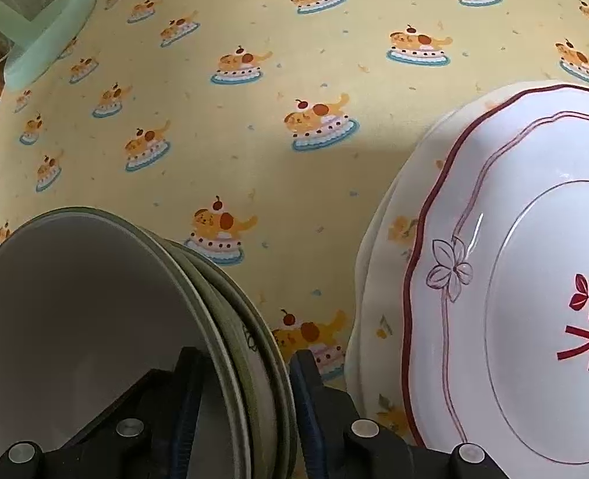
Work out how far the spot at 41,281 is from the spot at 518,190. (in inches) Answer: about 7.0 inches
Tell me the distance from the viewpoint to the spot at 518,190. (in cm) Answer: about 11.5 centimetres
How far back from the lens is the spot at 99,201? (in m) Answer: about 0.220 metres
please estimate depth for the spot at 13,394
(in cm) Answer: about 10.1 centimetres
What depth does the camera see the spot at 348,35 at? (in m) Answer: about 0.201 metres
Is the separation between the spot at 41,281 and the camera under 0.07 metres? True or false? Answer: false
